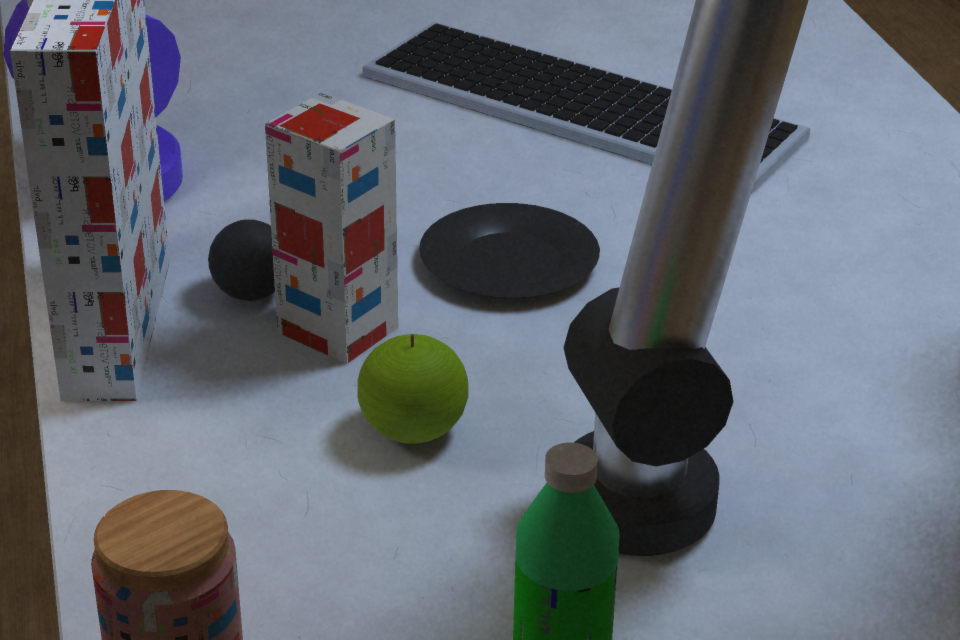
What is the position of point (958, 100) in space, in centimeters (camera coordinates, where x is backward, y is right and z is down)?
(-384.5, 101.1, -46.4)

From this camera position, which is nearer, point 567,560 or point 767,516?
point 567,560

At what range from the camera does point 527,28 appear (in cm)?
195.3

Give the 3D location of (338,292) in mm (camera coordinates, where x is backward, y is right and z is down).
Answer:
(-1396, -109, -21)

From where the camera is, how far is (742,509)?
1288mm

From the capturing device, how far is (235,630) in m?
1.058

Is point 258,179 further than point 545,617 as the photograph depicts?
Yes

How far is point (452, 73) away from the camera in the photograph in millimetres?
1822

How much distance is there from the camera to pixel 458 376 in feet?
4.327

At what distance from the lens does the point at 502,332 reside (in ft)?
4.822

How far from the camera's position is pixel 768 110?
1102 mm

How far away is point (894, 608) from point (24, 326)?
2.173m

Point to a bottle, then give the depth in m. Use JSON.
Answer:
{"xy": [566, 554], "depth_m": 1.045}

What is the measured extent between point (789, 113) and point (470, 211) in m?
0.384

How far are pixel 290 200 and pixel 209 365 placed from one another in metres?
0.151

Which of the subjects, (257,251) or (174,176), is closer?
(257,251)

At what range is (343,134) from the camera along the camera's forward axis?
1.345 meters

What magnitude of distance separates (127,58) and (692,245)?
1.535ft
